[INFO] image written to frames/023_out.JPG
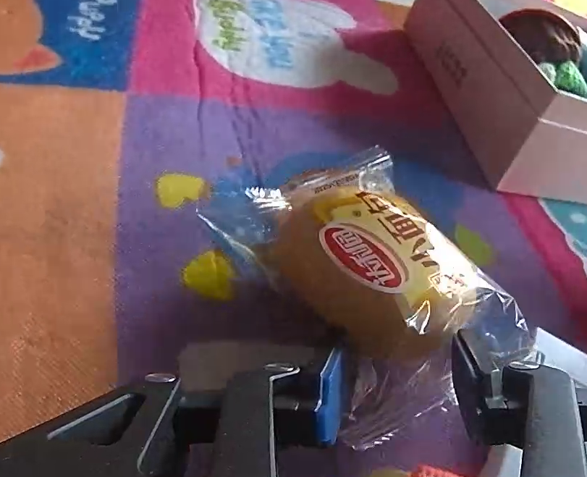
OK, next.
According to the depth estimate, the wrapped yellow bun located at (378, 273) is 135 millimetres from the camera.
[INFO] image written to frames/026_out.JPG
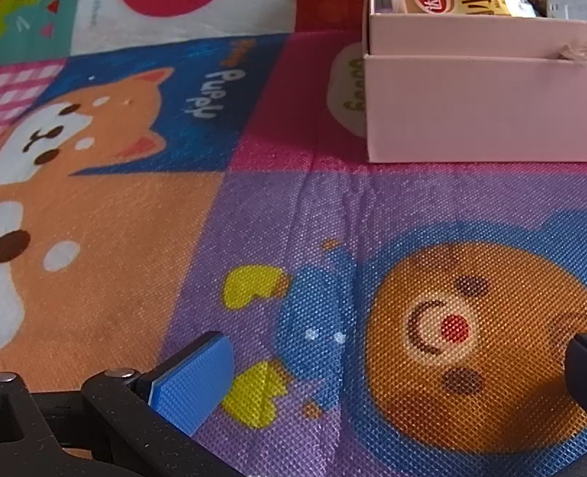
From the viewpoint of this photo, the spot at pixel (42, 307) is 190 millimetres away.
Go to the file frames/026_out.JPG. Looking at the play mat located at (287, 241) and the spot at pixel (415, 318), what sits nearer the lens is the spot at pixel (415, 318).
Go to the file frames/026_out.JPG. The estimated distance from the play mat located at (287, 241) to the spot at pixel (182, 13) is 292 millimetres.
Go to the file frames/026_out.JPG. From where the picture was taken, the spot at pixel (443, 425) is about 138 millimetres away.
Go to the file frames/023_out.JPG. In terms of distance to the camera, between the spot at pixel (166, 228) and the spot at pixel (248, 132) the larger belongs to the spot at pixel (248, 132).
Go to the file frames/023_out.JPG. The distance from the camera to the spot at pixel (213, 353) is 174 millimetres.
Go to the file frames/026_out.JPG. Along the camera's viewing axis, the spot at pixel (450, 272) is 182 millimetres out.
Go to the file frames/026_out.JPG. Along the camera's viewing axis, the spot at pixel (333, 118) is 274 millimetres out.
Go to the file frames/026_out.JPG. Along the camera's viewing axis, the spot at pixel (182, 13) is 411 millimetres out.
